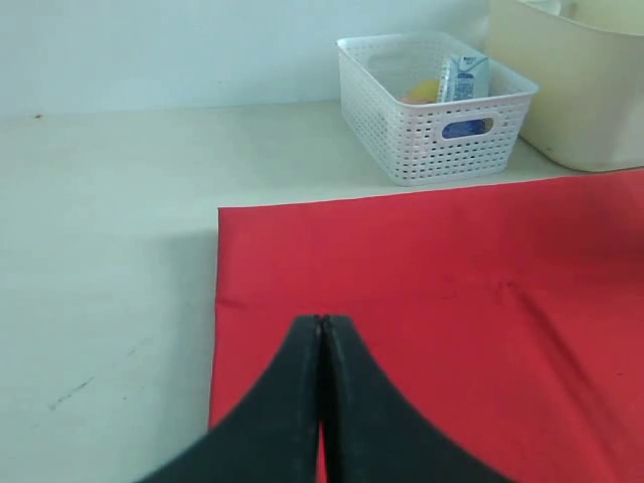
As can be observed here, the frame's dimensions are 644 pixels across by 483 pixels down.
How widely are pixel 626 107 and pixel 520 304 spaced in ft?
0.80

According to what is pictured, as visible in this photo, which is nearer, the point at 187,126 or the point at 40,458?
the point at 40,458

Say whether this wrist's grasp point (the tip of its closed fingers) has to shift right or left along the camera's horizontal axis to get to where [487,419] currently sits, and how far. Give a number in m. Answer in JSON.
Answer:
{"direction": "right", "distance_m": 0.094}

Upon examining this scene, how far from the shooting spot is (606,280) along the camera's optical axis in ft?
1.25

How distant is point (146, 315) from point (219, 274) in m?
0.06

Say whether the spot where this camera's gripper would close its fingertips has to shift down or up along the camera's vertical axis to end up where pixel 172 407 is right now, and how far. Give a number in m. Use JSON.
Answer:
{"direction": "down", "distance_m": 0.079}

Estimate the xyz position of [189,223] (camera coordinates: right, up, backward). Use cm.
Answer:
(-11.7, -0.4, -44.5)

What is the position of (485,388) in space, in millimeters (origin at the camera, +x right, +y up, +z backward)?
(100, -103, -302)

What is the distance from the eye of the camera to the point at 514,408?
0.957 feet

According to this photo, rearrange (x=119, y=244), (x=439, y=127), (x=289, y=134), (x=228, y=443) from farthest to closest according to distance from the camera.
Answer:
(x=289, y=134), (x=439, y=127), (x=119, y=244), (x=228, y=443)

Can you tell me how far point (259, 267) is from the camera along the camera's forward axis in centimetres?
37.0

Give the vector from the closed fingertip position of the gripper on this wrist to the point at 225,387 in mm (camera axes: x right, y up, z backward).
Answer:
(-57, -66, -170)

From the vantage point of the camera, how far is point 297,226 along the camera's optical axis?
405 millimetres

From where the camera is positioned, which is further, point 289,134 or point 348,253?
point 289,134

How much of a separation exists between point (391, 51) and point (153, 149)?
0.32m

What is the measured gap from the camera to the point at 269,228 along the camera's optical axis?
401 millimetres

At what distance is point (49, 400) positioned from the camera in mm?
300

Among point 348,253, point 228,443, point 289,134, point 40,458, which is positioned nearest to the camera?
point 228,443

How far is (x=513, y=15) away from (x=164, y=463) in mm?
528

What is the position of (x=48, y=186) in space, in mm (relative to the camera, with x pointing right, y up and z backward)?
(-270, 32, -497)

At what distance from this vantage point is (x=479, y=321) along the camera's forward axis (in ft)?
1.13

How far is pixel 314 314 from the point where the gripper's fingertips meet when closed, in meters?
0.23

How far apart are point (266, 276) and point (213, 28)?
370mm

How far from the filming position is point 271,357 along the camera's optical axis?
1.020 ft

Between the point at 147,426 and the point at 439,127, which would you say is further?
the point at 439,127

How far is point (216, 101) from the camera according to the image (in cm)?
65.4

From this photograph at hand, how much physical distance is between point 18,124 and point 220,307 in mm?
445
